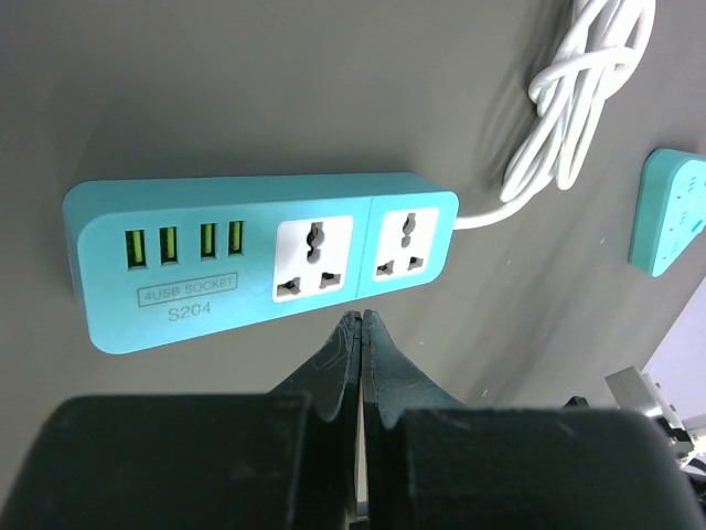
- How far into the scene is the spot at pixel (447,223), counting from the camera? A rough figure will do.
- Around 21 centimeters
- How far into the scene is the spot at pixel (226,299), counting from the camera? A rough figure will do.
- Around 16 centimeters
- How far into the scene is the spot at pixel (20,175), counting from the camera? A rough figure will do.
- Around 13 centimeters
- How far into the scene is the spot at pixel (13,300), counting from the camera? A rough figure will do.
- Around 14 centimeters
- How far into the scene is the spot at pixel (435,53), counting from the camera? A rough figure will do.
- Around 20 centimeters
